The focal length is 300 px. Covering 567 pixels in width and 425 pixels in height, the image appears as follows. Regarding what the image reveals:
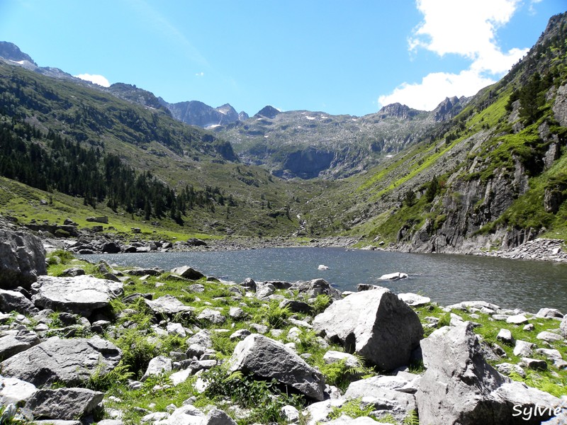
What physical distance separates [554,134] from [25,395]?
95653 mm

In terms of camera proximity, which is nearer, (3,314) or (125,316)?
(3,314)

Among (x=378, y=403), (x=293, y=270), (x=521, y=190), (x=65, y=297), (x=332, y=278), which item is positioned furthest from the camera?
(x=521, y=190)

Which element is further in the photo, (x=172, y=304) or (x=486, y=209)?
(x=486, y=209)

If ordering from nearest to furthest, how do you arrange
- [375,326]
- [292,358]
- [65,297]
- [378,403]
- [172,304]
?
[378,403], [292,358], [375,326], [65,297], [172,304]

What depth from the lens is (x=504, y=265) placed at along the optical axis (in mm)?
47156

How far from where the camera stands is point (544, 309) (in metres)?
19.3

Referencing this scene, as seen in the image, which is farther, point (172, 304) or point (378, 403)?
point (172, 304)

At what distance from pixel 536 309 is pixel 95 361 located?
2831 cm

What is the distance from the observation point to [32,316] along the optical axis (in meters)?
11.4

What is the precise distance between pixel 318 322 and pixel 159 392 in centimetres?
783

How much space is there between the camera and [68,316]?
11414 mm

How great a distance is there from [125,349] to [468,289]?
3246 cm

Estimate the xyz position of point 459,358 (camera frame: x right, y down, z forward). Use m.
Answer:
(4.03, 3.35, 6.89)

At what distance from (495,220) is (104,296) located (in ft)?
261

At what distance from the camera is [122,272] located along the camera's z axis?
28.1 m

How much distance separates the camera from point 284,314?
51.5 ft

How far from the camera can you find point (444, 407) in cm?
626

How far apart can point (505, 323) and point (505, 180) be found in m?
69.6

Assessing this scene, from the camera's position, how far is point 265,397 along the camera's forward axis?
7262mm

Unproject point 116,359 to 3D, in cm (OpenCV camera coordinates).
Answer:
(-507, 447, 914)

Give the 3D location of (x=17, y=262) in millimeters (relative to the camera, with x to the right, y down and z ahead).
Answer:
(-12870, 2416, 14555)

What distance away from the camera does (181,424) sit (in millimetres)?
5617
